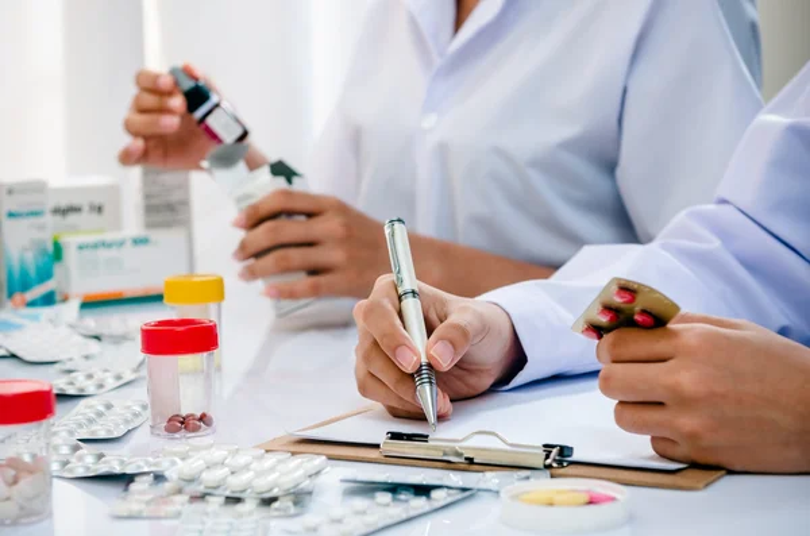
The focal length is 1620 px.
From this photo, how wide is the silver pen @ column 412, row 312 in cm? 1.2 centimeters
Checking: how far is the clipboard @ column 570, row 470 from my camera right now in cm? 84.1 centimeters
Tell me the distance from the viewpoint to the silver pen @ column 412, row 312. Answer in cm. 95.7 centimeters
Could you work out the distance between the medicine box @ column 122, row 263 and the silver pen @ column 412, row 312 in cm? 67.3 centimeters
Where along the depth axis is the metal clipboard clip @ column 475, row 452, counting from the camera in cm? 85.8 centimeters
